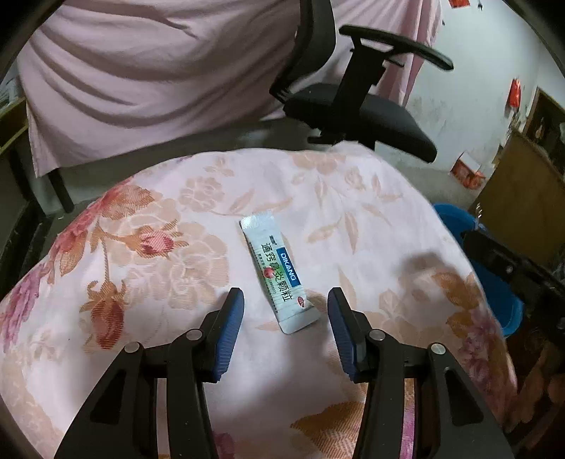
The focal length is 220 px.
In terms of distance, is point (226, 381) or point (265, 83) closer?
point (226, 381)

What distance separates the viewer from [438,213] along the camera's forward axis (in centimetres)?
30.9

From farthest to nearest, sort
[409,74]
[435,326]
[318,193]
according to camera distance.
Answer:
[409,74]
[318,193]
[435,326]

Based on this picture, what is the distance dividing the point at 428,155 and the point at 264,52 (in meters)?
0.673

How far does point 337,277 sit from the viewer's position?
0.444 feet

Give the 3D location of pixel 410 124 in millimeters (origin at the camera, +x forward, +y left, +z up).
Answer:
(470, -357, 318)

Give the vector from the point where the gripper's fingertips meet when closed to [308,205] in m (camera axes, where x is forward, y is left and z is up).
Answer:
(0.031, -0.019, 0.059)

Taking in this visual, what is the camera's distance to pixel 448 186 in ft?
4.747

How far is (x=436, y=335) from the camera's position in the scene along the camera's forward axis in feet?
0.350

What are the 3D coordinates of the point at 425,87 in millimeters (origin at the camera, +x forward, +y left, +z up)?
(891, -893, 945)

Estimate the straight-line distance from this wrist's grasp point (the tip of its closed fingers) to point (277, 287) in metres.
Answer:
0.011

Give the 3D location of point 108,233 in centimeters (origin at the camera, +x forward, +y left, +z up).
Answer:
(12.0, 12.7, 0.3)

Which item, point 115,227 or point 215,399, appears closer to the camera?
point 215,399

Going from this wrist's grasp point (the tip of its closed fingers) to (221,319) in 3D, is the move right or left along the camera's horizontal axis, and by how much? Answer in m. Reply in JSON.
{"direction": "left", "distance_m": 0.025}

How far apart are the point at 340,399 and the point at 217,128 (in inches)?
36.77

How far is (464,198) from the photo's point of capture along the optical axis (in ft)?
4.657

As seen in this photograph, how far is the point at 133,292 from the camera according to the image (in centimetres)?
10.4

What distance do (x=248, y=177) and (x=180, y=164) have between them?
0.209 ft

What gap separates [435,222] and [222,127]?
0.861m

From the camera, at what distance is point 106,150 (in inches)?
23.84

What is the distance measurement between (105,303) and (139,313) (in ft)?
0.089

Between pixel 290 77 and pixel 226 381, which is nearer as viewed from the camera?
pixel 226 381

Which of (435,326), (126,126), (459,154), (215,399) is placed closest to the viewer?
(215,399)

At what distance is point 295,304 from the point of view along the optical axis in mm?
119

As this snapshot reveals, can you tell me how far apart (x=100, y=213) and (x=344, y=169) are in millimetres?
214

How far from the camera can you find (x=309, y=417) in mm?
76

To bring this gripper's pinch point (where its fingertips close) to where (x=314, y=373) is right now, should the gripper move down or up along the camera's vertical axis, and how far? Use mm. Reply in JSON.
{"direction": "down", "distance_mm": 33}
